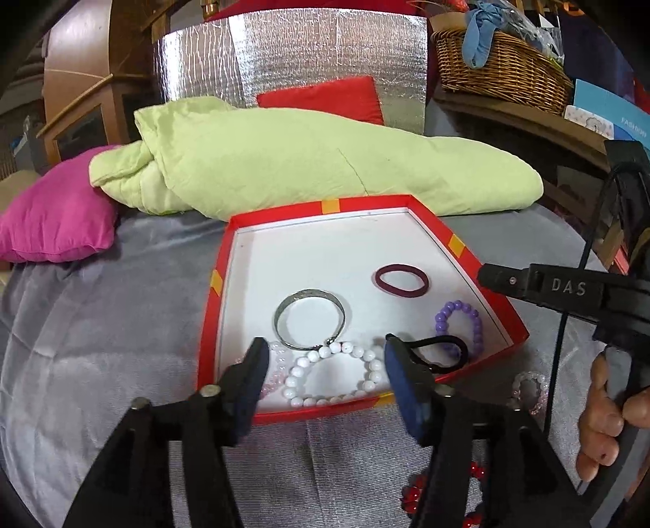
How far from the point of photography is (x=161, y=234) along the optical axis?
36.7 centimetres

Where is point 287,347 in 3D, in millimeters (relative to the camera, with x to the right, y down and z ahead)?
(-31, 57, 202)

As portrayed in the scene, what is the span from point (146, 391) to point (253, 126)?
0.346 metres

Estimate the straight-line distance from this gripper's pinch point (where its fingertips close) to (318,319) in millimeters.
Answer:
91

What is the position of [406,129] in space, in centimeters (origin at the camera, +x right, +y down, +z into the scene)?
(31.6, -57.7, 80.2)

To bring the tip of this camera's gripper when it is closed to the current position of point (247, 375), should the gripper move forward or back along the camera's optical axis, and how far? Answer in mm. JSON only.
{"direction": "back", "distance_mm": 45}

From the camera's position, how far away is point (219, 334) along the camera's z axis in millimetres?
211

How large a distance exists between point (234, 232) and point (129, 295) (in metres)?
0.179

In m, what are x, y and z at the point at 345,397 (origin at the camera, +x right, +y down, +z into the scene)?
(0.015, 0.086, 0.166)

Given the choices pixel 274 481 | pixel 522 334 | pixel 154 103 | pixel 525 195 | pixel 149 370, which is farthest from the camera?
pixel 154 103

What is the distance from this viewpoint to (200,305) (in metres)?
0.247

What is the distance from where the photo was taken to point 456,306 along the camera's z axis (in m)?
0.211

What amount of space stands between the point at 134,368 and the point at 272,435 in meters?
0.157

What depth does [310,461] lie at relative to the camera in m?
0.134

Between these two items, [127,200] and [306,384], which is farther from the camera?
[127,200]

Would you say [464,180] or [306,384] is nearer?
[306,384]

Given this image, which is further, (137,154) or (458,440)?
(137,154)

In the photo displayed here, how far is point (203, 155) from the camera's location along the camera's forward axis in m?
0.280

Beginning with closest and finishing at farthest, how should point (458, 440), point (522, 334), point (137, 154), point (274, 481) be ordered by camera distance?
point (458, 440) < point (274, 481) < point (522, 334) < point (137, 154)

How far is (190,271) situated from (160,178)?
15.4 centimetres

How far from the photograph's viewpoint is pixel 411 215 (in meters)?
0.347

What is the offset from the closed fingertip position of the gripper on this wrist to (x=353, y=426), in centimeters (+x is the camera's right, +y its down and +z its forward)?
(2.0, 6.9, 2.2)

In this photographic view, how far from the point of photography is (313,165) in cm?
31.3

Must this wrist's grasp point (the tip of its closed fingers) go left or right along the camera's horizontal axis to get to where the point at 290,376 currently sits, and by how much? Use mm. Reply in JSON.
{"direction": "left", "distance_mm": 26}

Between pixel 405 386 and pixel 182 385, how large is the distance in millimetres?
187

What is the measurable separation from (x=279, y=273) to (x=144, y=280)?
21.0 centimetres

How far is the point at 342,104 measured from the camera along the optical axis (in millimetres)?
686
